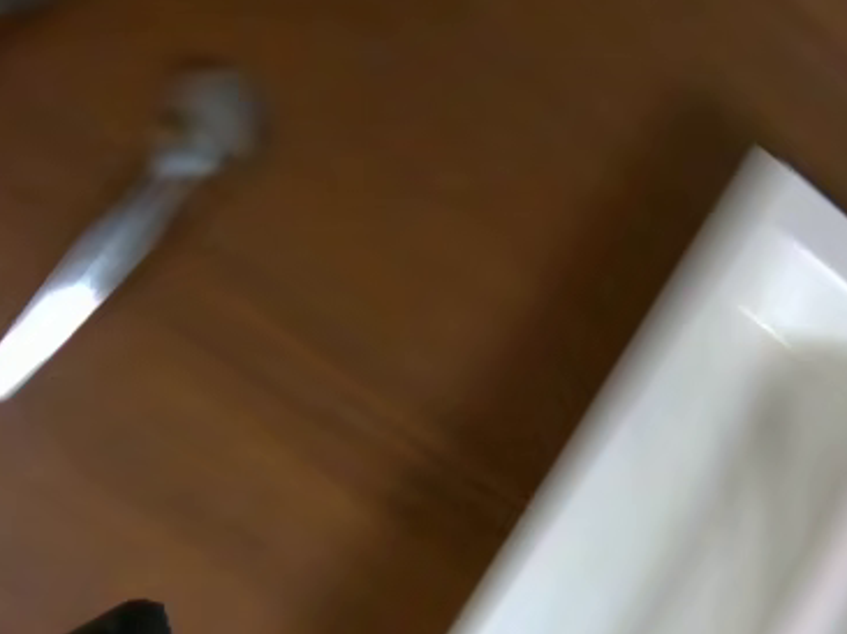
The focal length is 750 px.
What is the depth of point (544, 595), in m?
0.28
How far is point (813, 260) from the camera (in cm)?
26.3
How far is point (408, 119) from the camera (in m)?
0.28
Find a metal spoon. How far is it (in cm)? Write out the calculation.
Location: (214, 126)
Opposite edges: (38, 369), (241, 80)
Apparent span = √((241 − 38)² + (369 − 80)²) = 353 px
True span ≈ 12.2 cm
Depth = focal length × true span / apparent span = 750 × 12.2 / 353 = 25.9 cm
